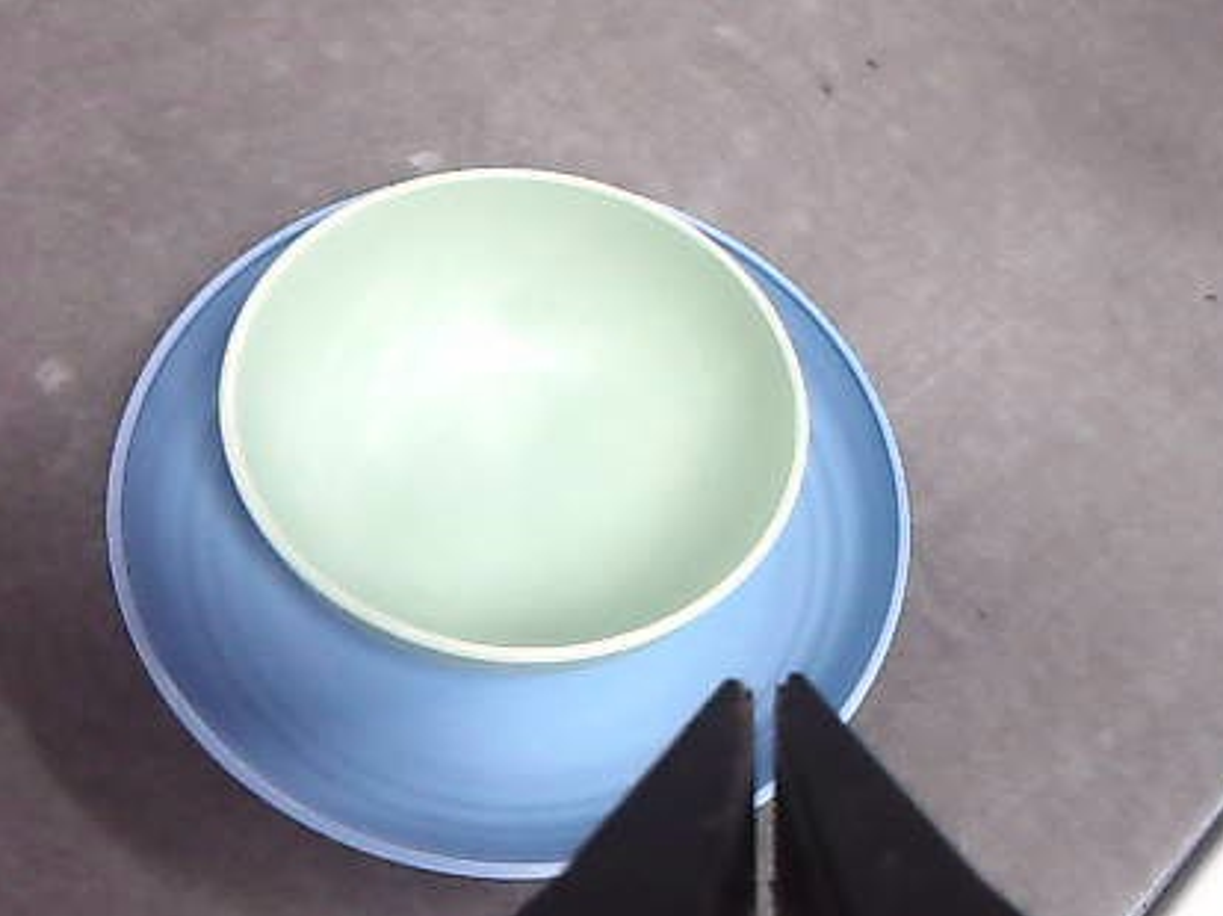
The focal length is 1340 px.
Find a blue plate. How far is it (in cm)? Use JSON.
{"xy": [420, 757], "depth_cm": 32.2}
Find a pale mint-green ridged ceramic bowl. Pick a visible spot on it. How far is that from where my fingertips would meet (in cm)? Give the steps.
Where the fingertips would meet: pixel (777, 720), depth ≈ 12.3 cm
Pale mint-green ridged ceramic bowl: pixel (518, 418), depth ≈ 37.8 cm
Ahead = object depth − fingertip depth = 37.8 − 12.3 = 25.5 cm
Right of the fingertips ≈ -7.1 cm
Down from the fingertips ≈ -2.4 cm
Total distance = √(ahead² + right² + down²) = √(25.5² + (-7.1)² + (-2.4)²) = 26.6 cm
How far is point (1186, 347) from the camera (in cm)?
45.7
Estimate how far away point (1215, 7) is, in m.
0.56
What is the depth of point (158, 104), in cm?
40.8
